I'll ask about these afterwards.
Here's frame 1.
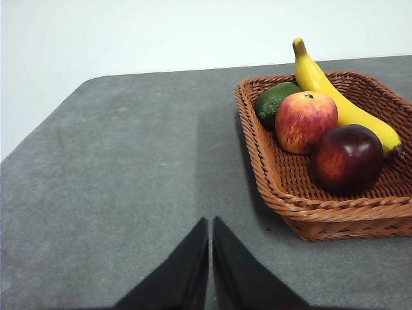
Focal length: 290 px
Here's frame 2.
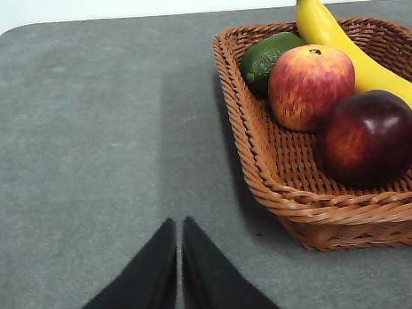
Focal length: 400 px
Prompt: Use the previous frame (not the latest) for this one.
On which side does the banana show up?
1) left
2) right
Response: 2

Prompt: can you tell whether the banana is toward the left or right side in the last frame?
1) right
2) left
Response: 1

